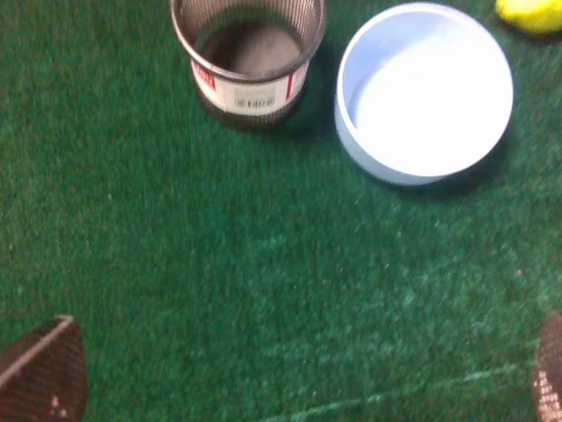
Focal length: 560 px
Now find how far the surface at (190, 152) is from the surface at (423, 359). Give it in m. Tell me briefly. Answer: About 0.219 metres.
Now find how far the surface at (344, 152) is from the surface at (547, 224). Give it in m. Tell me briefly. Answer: About 0.157 metres.
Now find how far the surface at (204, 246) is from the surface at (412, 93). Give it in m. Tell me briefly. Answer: About 0.189 metres.
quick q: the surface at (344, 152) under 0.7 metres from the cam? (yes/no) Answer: Yes.
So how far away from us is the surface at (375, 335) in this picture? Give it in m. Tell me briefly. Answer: The camera is 0.390 metres from the surface at (375, 335).
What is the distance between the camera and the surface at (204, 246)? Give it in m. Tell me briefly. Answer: It's roughly 0.392 metres from the lens.
